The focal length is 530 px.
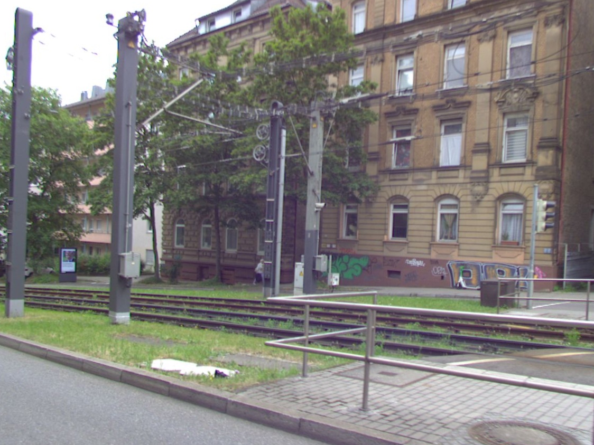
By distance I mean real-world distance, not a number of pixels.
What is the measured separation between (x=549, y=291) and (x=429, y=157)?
816 centimetres

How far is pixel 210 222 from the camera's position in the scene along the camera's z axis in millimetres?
36085

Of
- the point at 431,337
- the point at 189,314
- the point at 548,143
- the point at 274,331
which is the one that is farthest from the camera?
the point at 548,143

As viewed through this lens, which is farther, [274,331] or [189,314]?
[189,314]

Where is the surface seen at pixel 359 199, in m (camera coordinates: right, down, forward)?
(2.97, -1.06, 25.02)

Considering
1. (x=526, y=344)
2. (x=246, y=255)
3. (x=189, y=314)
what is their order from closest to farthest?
(x=526, y=344) → (x=189, y=314) → (x=246, y=255)

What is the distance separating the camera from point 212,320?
13.3 metres

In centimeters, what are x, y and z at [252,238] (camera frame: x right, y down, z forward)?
(-275, 98, 3328)

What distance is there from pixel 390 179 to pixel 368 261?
425 centimetres

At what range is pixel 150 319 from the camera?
1249cm

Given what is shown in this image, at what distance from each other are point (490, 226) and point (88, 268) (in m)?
36.9

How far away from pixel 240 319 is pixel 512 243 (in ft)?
48.9

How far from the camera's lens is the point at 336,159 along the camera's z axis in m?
23.0

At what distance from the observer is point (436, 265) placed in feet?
81.8

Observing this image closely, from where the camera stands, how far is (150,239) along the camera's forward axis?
151ft

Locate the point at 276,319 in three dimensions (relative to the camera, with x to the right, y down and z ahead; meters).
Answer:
(-0.52, 2.38, 13.19)

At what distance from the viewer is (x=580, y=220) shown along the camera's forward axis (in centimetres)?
2523

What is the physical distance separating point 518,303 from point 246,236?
21056 millimetres

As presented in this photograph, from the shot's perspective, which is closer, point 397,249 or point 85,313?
point 85,313

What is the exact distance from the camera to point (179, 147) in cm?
2669

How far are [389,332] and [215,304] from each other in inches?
338

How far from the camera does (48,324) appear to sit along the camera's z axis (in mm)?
11512

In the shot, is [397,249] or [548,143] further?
[397,249]
